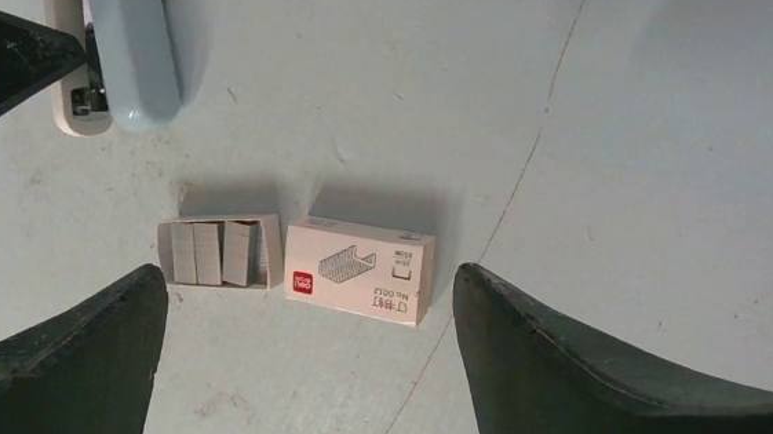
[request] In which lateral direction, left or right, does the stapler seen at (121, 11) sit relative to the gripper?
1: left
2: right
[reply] 1
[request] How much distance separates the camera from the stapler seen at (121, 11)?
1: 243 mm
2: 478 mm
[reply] 1
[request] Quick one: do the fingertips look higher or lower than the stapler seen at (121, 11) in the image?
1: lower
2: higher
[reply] 1
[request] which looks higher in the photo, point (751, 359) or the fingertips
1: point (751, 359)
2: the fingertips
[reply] 2
